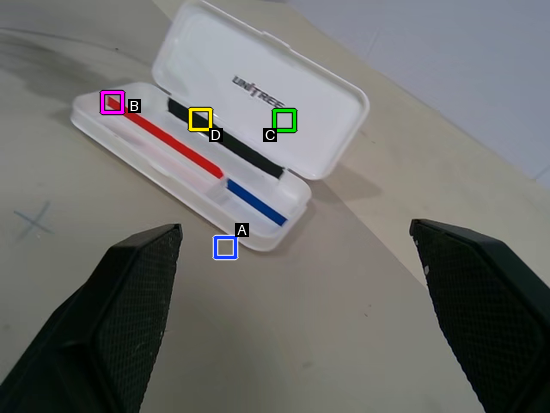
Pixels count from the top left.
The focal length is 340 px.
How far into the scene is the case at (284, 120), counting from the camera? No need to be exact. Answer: 300 mm.
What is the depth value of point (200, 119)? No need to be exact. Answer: 312 mm.
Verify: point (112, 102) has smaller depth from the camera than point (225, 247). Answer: No.
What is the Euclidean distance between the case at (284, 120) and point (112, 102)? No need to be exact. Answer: 148 mm.
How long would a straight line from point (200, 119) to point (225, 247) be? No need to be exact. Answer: 141 mm.
